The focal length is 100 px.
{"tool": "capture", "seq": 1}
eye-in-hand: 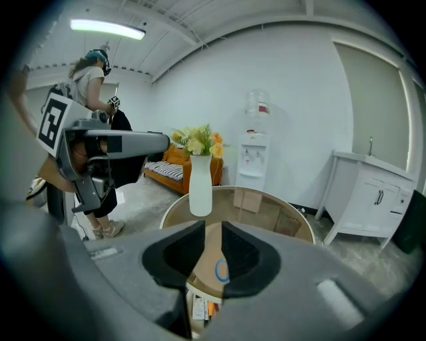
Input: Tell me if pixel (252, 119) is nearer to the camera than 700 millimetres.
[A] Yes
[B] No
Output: B
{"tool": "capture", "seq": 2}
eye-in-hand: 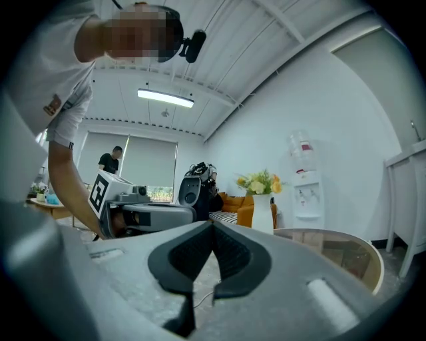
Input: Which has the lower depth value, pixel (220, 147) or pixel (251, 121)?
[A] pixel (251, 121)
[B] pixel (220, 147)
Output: A
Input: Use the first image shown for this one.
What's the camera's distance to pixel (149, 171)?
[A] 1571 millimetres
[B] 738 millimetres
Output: A
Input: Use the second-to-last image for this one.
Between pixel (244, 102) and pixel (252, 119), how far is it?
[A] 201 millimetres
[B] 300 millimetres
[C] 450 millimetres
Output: C
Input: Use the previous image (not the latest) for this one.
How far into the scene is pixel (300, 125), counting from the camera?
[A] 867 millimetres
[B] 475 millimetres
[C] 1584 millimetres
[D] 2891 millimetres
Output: A
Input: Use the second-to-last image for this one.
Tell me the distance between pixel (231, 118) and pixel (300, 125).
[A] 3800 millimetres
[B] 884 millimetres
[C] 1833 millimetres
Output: B
